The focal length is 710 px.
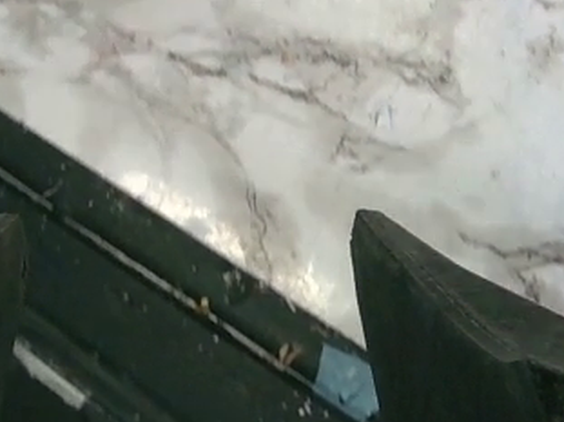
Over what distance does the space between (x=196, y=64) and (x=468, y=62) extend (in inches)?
4.65

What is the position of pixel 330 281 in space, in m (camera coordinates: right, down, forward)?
(0.020, 0.029, 0.309)

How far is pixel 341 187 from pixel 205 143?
6.5 centimetres

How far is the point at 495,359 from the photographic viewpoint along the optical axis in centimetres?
7.9

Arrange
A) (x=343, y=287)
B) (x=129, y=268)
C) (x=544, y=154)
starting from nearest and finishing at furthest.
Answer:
(x=544, y=154) → (x=343, y=287) → (x=129, y=268)

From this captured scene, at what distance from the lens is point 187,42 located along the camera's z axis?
321 millimetres

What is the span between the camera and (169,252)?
0.343 m

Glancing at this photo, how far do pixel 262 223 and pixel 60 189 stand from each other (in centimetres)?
10.6

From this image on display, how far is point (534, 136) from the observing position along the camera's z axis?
28.7 centimetres

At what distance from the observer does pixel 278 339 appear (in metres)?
0.334

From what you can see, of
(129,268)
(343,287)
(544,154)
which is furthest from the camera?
(129,268)

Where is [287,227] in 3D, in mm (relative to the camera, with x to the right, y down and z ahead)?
(2, 7, 313)

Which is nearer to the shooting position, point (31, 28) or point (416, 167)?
point (416, 167)

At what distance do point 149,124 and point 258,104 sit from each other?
54 mm

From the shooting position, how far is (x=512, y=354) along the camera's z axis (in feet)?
0.259

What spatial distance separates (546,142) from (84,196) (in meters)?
0.208

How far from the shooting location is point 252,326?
0.337 meters

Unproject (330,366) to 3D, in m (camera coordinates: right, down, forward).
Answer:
(0.021, 0.068, 0.327)

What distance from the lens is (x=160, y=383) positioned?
0.332m

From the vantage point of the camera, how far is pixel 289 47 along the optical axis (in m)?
0.309

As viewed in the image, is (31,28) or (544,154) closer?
(544,154)
